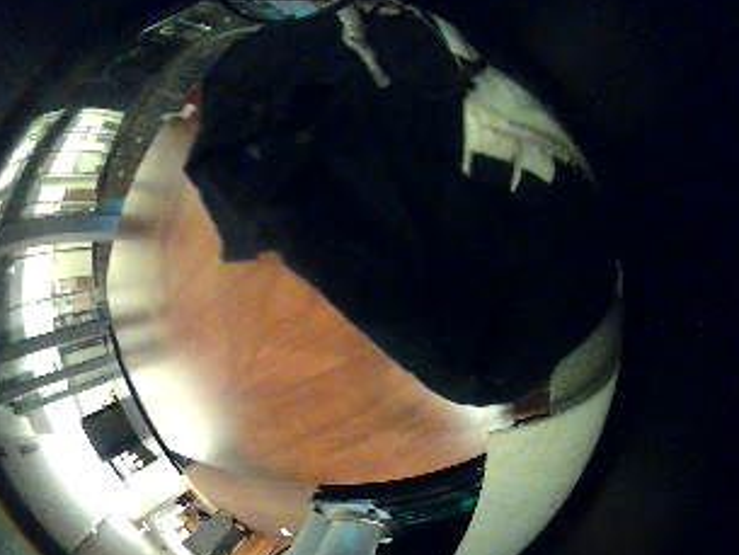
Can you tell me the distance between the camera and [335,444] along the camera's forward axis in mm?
106

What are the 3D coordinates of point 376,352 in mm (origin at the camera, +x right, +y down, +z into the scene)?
(6, 45, 107)

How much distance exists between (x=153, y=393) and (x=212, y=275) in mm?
369

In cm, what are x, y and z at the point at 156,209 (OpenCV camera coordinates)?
(-27.1, -11.7, 12.9)

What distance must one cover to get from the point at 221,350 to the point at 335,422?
120 mm

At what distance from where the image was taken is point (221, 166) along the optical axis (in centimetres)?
10.4

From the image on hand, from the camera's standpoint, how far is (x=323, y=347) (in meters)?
0.109

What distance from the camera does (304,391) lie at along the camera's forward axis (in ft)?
0.358

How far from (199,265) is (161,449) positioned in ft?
3.093

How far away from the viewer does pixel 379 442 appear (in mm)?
104

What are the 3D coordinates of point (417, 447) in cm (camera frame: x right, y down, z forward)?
(4.8, 11.8, 10.2)

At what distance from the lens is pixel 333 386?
10.8 cm

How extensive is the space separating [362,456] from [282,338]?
0.387ft

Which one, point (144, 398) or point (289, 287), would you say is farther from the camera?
point (144, 398)

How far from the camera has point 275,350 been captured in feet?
0.365

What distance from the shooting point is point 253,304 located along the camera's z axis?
113 mm

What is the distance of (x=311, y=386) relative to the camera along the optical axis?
10.9 centimetres

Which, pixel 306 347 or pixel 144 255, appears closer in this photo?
pixel 306 347

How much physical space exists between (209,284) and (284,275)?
3.23 inches

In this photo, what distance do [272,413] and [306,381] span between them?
0.178 feet

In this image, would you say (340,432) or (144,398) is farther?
(144,398)
